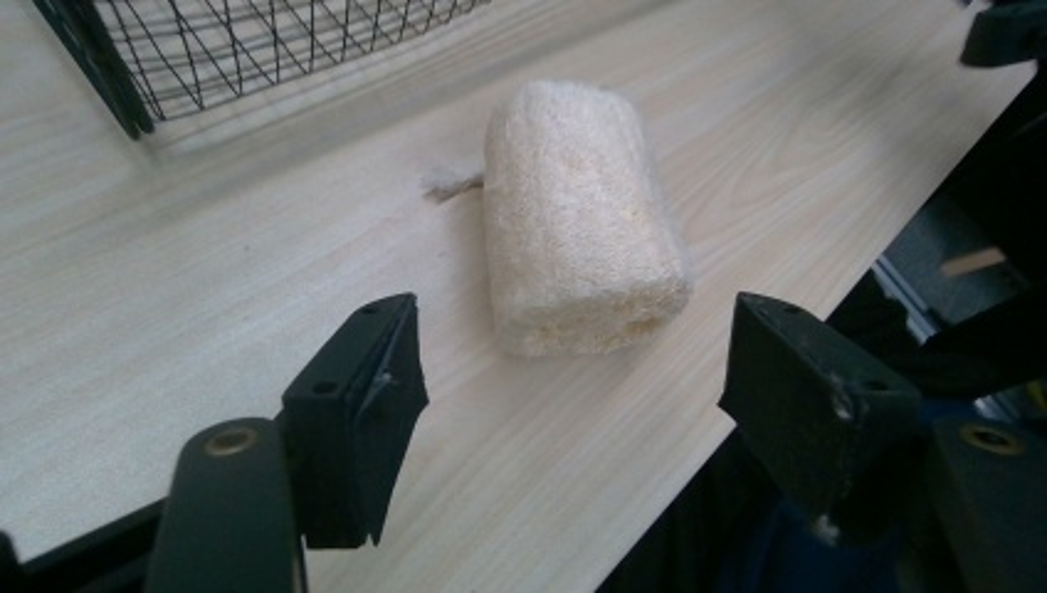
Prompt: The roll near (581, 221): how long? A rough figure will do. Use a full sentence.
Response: Along its longest axis, the roll near (581, 221) measures 4 inches.

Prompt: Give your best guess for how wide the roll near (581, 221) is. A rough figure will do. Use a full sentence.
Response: The width across the roll near (581, 221) works out to 2 inches.

